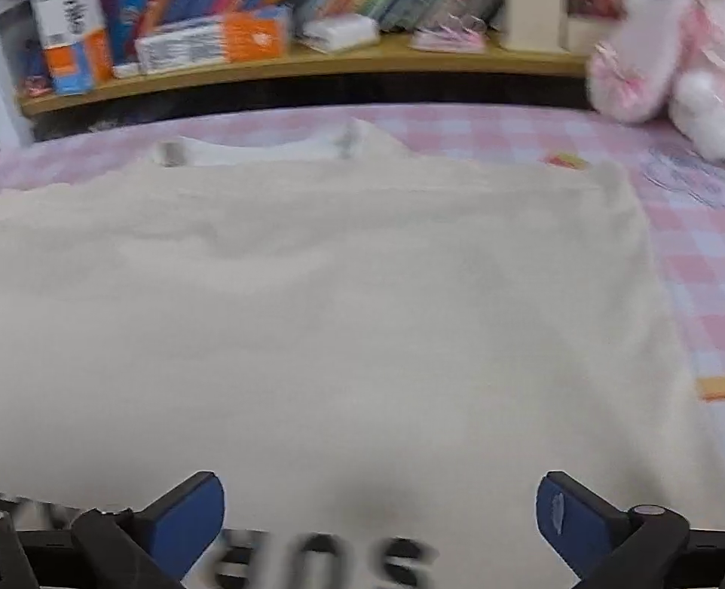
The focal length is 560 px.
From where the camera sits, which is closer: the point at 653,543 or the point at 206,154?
the point at 653,543

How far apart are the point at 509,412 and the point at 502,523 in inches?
2.06

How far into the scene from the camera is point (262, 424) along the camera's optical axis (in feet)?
0.760

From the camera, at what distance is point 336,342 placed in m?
0.265

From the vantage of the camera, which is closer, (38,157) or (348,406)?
(348,406)

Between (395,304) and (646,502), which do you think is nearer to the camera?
(646,502)

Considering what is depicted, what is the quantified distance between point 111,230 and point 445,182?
0.228 m

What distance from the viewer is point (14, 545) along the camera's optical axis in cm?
6.7

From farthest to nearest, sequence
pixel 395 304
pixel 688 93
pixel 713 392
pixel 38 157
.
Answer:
pixel 38 157, pixel 688 93, pixel 395 304, pixel 713 392

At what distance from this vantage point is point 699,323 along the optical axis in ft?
0.841

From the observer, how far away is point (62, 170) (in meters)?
0.455

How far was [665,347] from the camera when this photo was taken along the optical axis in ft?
0.808

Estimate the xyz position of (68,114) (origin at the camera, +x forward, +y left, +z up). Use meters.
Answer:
(0.562, 0.336, 0.213)

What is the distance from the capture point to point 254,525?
0.196 m

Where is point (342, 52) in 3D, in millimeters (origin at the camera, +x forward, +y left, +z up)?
(487, 19, 224)

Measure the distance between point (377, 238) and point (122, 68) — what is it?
0.366m

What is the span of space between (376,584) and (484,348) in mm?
121

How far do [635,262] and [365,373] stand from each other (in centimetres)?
17.1

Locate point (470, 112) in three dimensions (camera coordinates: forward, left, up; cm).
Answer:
(45.6, -9.0, 15.5)

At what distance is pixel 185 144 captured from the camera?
425 millimetres

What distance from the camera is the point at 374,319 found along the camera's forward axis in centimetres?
27.4

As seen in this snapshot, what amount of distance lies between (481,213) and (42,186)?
1.211 feet

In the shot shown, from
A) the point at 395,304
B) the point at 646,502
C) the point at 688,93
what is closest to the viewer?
the point at 646,502
